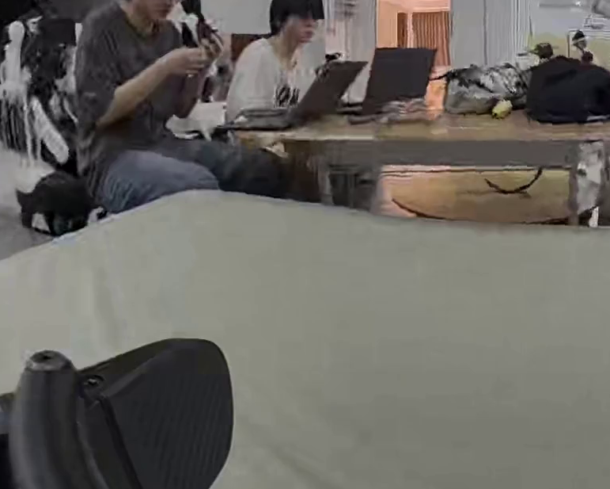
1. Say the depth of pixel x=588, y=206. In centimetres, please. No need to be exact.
111 centimetres
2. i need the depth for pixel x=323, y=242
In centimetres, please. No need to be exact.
82 centimetres
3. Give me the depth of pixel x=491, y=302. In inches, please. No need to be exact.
22 inches
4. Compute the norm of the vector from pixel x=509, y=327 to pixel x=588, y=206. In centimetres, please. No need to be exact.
86 centimetres
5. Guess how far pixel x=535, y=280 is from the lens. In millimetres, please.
592 millimetres
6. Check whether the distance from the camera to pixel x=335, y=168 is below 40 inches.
No
